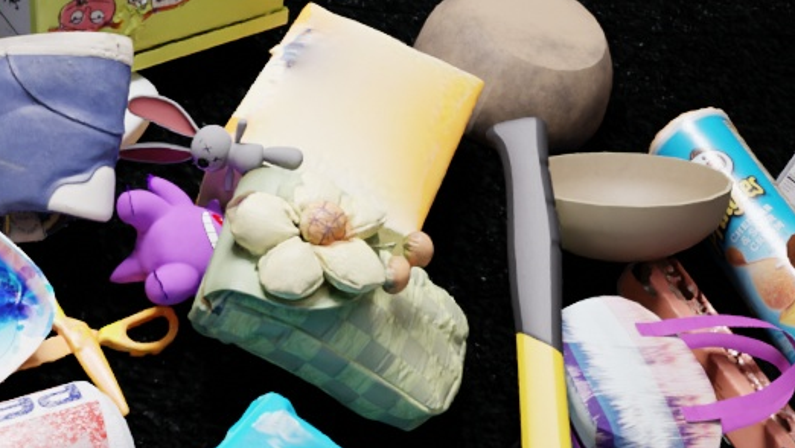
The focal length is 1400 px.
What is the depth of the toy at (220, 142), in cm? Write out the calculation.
Edge pixels: (129, 143), (296, 168)
True size: about 10.5 cm
Size in pixels = sqrt((296 - 129)^2 + (168 - 143)^2) = 169 px
Depth = focal length * true size / size in pixels = 1400 * 10.5 / 169 = 87.0 cm
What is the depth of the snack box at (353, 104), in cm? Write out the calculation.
Edge pixels: (259, 73), (451, 162)
True size: about 14.6 cm
Size in pixels = sqrt((451 - 259)^2 + (162 - 73)^2) = 212 px
Depth = focal length * true size / size in pixels = 1400 * 14.6 / 212 = 96.4 cm
